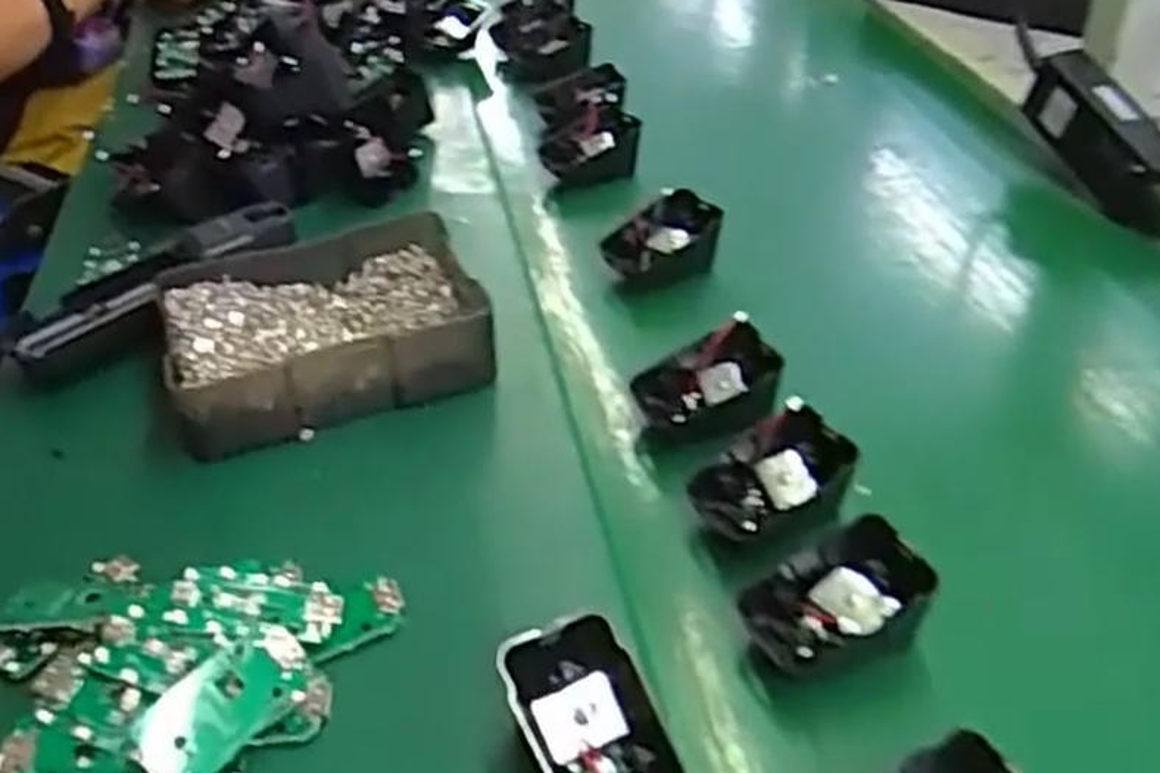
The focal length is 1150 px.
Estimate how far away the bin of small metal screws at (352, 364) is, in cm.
60.5
